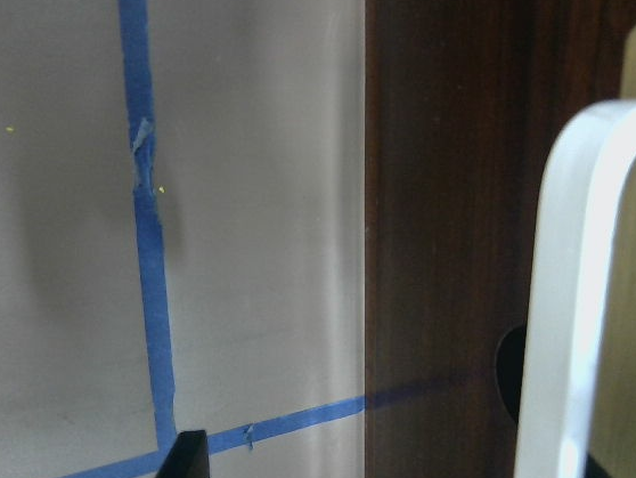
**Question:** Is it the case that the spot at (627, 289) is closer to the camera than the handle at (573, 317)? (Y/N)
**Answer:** N

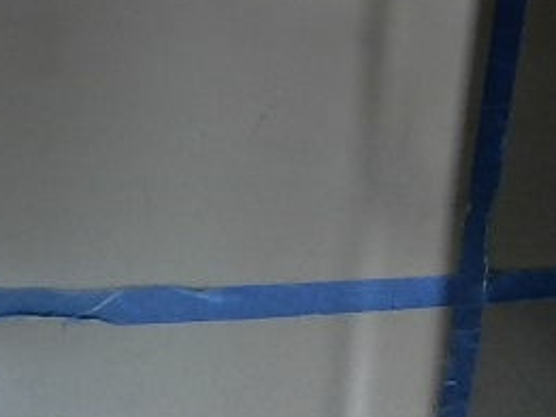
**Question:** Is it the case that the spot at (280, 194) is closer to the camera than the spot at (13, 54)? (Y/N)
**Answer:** N

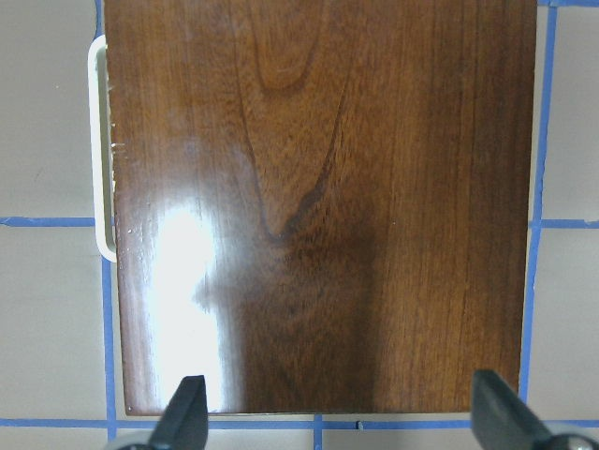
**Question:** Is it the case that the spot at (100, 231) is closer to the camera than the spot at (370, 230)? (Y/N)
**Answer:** N

